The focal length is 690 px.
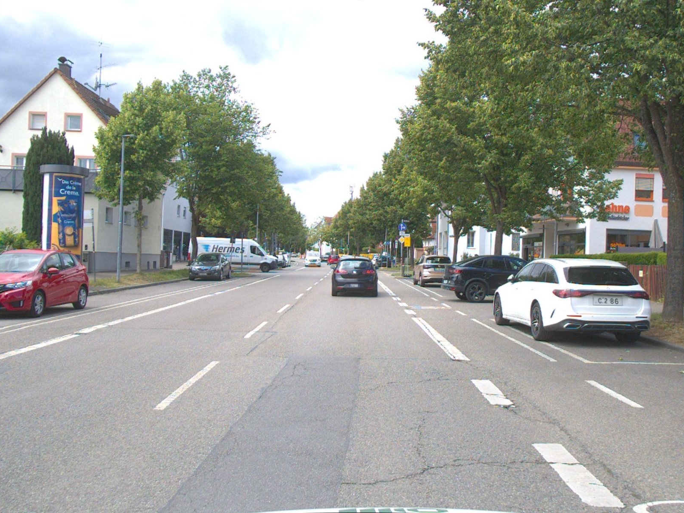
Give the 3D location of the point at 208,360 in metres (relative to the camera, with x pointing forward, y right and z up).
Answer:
(10.00, -1.93, -1.42)

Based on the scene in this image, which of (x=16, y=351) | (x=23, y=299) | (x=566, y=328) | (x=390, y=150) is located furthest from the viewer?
(x=390, y=150)

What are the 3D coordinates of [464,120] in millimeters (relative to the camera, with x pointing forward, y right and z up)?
(29478, 5262, 5566)

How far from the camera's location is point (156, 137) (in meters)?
32.5

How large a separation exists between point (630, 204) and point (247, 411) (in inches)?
1578

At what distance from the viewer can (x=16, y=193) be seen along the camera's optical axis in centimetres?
3742

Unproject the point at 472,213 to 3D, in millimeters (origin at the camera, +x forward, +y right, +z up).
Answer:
(43629, 8272, 2585)

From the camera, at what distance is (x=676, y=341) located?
11750 millimetres

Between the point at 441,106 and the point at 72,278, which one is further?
the point at 441,106

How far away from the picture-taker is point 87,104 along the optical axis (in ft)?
134

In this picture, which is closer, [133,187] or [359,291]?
[359,291]

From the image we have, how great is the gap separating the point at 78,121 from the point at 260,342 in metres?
35.2

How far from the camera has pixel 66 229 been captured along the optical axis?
2480 centimetres

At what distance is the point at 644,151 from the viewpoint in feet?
56.5

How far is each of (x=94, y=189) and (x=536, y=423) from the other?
3462 cm

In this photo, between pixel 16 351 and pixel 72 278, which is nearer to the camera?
pixel 16 351

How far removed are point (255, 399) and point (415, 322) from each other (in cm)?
881

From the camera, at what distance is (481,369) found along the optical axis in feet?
30.8

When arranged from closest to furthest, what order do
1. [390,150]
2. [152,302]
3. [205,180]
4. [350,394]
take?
1. [350,394]
2. [152,302]
3. [205,180]
4. [390,150]

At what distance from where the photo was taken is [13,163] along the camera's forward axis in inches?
1612

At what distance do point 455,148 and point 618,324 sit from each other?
68.5 ft

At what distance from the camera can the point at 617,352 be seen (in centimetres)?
1098

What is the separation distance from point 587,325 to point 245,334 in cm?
618
